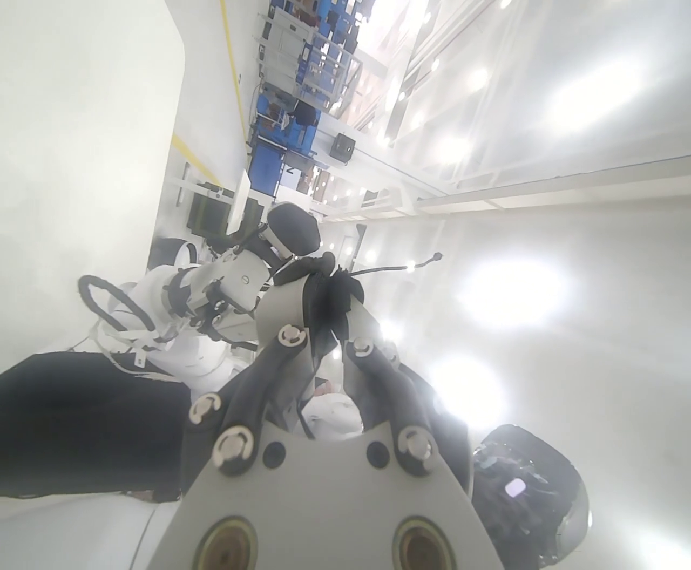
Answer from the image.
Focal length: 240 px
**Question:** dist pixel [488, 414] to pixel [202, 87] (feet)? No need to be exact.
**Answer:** 19 ft

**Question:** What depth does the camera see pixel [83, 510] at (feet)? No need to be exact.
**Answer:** 1 ft

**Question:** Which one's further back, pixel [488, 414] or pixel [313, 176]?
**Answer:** pixel [313, 176]

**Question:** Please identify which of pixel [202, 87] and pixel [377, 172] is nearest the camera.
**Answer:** pixel [202, 87]

